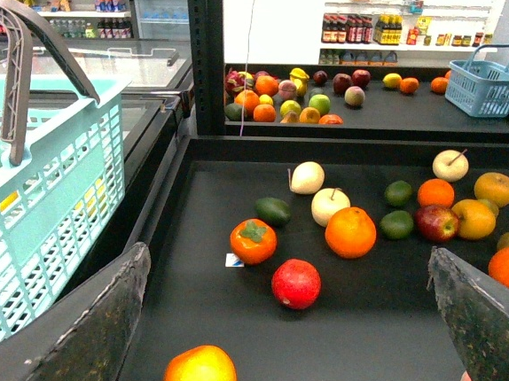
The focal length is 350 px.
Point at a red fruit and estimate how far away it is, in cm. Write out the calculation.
Position in the image: (295, 282)
Edge pixels: (279, 266), (314, 302)
Size in pixels = √((314 - 279)² + (302 - 266)²) = 50 px
Actual size ≈ 7.9 cm
Depth = focal length · actual size / size in pixels = 350 · 7.9 / 50 = 55.3 cm
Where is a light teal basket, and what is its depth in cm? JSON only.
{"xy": [36, 197], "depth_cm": 33.0}
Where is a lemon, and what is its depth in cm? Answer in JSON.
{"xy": [391, 81], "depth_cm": 168.1}
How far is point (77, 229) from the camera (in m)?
0.425
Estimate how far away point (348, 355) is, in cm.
53.1
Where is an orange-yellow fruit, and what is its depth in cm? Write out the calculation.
Position in the image: (200, 369)
Edge pixels: (166, 368), (235, 368)
Size in pixels = 235 - 166 = 69 px
Actual size ≈ 8.9 cm
Depth = focal length · actual size / size in pixels = 350 · 8.9 / 69 = 45.1 cm
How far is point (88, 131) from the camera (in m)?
0.402
